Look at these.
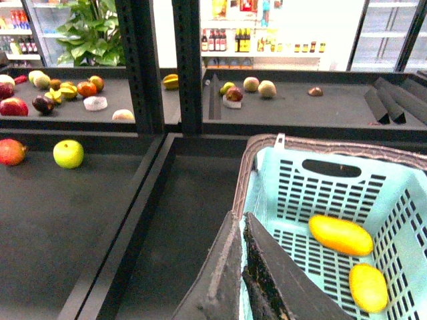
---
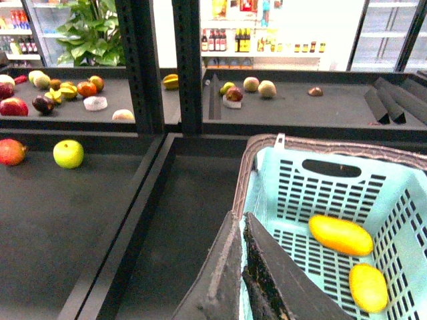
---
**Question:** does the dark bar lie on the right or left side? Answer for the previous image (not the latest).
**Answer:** left

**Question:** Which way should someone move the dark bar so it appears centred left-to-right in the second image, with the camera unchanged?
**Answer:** right

